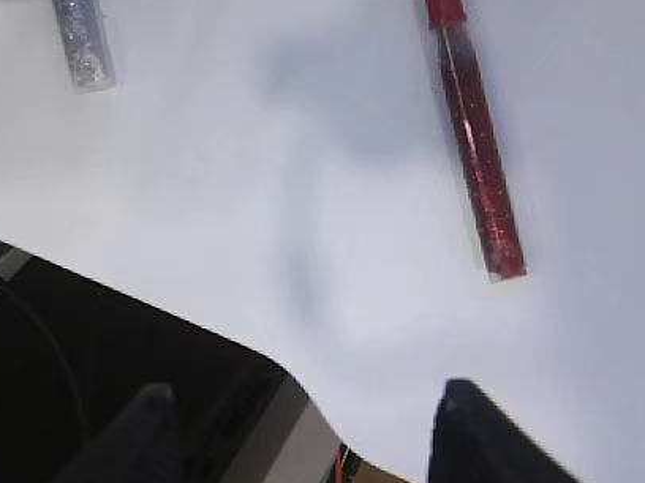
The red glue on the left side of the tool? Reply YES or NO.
NO.
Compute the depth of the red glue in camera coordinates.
Depth: 29 cm.
